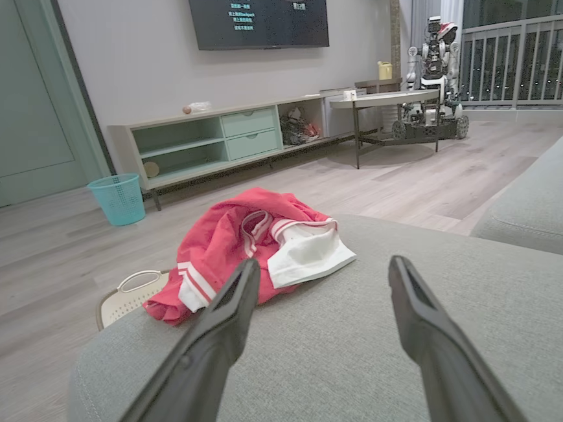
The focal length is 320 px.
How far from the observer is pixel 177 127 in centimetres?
230.8

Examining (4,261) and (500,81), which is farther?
(500,81)

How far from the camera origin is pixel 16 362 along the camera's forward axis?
0.927 meters

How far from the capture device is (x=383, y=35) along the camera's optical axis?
3436 millimetres

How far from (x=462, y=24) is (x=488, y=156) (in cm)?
223.5

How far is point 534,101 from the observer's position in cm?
319.8

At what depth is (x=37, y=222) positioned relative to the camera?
2.259m

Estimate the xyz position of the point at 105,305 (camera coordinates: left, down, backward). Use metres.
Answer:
(0.458, 0.248, -0.864)

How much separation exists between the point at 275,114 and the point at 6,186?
80.74 inches

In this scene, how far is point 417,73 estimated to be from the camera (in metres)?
2.844

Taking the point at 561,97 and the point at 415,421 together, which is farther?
the point at 561,97

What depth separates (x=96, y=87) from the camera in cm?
205.7

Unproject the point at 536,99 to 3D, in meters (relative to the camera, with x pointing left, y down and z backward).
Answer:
(-2.712, -1.203, -3.185)

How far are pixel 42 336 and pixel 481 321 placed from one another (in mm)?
1232

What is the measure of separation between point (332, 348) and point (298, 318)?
0.192 ft

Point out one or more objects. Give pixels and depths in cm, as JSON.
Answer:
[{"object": "garment", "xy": [247, 246], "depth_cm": 41.4}, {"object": "teal bin", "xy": [117, 198], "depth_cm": 186.9}]

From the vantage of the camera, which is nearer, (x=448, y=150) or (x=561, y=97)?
(x=448, y=150)

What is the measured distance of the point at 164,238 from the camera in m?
1.633
